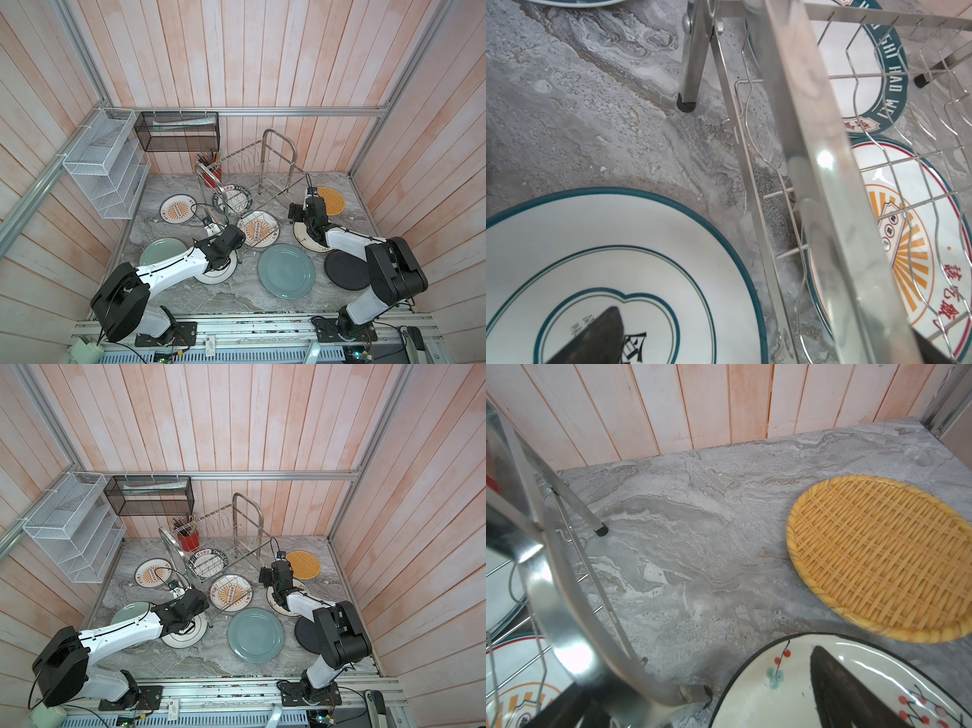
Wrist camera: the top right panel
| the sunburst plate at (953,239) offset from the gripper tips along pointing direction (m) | 0.138 |
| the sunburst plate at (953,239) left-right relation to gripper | right |
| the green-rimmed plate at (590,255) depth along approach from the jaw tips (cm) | 6.2 |
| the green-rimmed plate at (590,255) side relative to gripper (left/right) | left |
